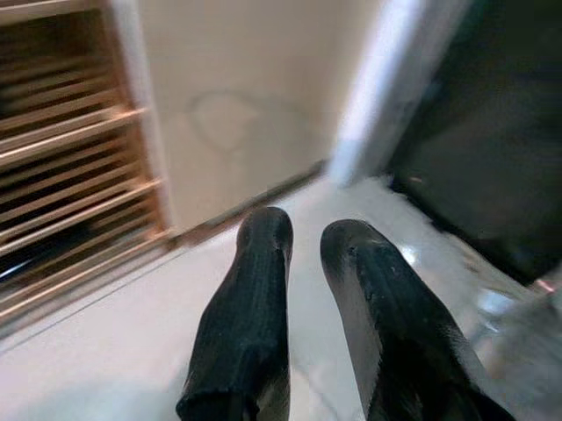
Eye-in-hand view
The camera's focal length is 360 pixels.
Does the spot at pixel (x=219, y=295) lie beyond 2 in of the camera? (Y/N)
Y
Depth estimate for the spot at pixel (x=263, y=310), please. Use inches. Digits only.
2.5
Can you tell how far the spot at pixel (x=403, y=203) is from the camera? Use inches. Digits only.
42.3
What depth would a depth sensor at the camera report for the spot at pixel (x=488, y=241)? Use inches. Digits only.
36.9
